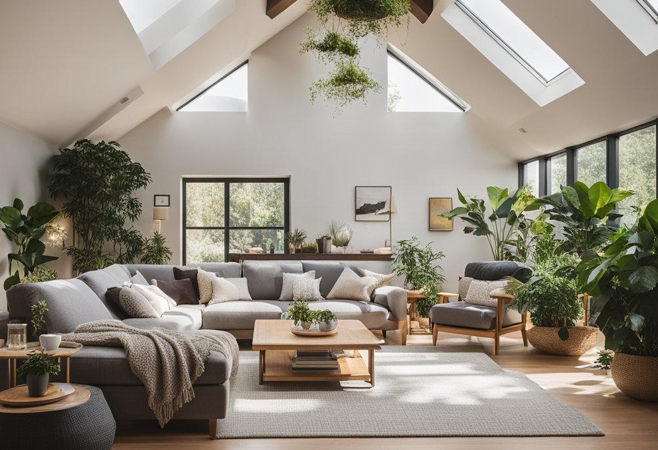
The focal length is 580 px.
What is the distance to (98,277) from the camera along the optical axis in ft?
16.8

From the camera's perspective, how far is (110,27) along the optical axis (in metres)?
5.76

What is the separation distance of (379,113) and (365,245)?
7.03 feet

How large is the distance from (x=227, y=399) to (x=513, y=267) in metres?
3.98

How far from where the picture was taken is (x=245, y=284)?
6.63 m

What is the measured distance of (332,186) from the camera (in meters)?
9.41

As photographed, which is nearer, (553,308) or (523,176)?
(553,308)

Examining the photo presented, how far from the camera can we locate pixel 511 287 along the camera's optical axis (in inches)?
231

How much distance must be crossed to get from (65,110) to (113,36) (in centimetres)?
191

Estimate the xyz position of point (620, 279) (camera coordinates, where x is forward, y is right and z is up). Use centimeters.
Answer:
(396, 195, -36)

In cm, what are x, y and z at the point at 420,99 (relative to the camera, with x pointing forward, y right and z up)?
(952, 148, 205)

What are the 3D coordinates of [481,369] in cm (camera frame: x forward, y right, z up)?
(514, 133, -126)

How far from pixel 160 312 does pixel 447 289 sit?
18.1 ft

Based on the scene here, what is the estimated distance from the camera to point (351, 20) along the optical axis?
219 inches

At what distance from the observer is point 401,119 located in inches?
373

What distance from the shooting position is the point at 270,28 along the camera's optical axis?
28.6ft

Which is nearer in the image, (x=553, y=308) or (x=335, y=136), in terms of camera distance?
(x=553, y=308)

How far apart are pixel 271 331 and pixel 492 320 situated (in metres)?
2.30

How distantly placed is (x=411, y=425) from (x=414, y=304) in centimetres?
396

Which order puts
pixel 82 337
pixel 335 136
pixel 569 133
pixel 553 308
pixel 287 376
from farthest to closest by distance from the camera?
pixel 335 136
pixel 569 133
pixel 553 308
pixel 287 376
pixel 82 337

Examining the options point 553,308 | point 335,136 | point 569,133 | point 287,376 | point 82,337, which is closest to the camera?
point 82,337

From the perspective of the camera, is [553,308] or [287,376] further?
[553,308]

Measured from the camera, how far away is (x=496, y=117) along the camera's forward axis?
881cm
